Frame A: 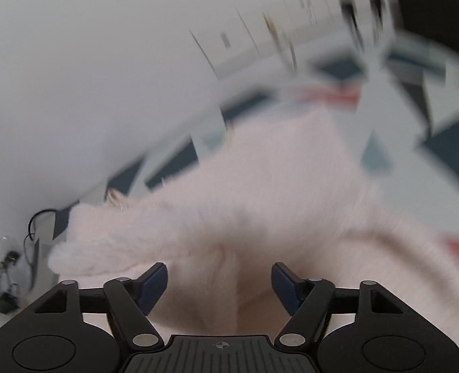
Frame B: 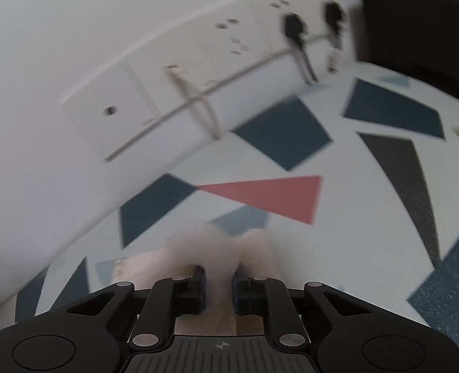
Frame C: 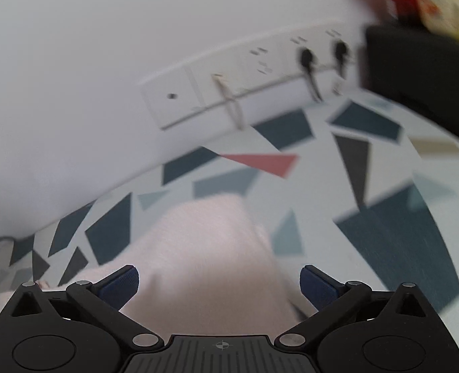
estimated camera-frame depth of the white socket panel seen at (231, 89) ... 423 millimeters.
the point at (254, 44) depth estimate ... 389 millimeters.
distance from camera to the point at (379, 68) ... 383 millimeters.
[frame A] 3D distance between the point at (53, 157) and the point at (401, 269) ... 582 millimeters.
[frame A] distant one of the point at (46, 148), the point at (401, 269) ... The point at (46, 148).
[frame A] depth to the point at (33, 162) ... 418 millimeters.
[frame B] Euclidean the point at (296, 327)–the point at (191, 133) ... 282 millimeters.
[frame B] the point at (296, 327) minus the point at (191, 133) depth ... -252 millimeters.
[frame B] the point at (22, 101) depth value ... 199 millimeters.
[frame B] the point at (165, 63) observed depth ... 254 millimeters.
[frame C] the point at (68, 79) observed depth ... 339 millimeters.
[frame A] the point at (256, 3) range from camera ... 341 millimeters.
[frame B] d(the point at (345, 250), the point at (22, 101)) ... 349 millimeters.
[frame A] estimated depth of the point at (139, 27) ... 332 millimeters.
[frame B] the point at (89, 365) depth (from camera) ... 39 millimeters.
